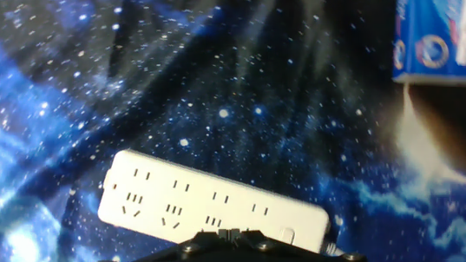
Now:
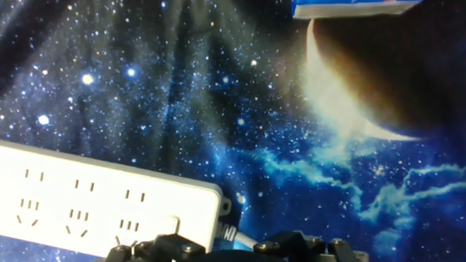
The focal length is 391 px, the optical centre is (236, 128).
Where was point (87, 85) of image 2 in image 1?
[222, 118]
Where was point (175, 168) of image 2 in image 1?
[285, 191]
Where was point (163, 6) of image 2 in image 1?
[290, 62]
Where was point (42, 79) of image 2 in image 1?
[187, 110]
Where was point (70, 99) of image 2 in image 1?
[208, 127]
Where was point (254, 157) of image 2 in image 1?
[352, 187]
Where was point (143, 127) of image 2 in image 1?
[263, 155]
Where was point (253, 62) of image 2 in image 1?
[358, 112]
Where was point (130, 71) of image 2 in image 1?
[258, 110]
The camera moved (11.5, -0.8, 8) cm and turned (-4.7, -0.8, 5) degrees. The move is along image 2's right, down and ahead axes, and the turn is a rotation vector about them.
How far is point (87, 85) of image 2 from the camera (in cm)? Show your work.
In image 1: (222, 118)
Lens distortion: small
With the camera's turn undone = (222, 118) rotated by (4.7, 0.8, -5) degrees = (225, 87)
Disparity in x = 225 - 87 = 138 px
Pixels from centre = 225 - 236 = -11 px
Depth = (focal length × move right - pixels from centre × move ahead) / disparity = (391 × 11.5 - (-11) × 8) / 138 = (4496.5 - (-88)) / 138 = 4584.5 / 138 = 33.2 cm
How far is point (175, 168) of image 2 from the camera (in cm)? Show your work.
In image 1: (285, 191)
Lens distortion: small
With the camera's turn undone = (285, 191) rotated by (4.7, 0.8, -5) degrees = (294, 154)
Disparity in x = 294 - 175 = 119 px
Pixels from centre = 294 - 236 = 58 px
Depth = (focal length × move right - pixels from centre × move ahead) / disparity = (391 × 11.5 - 58 × 8) / 119 = (4496.5 - 464) / 119 = 4032.5 / 119 = 33.9 cm
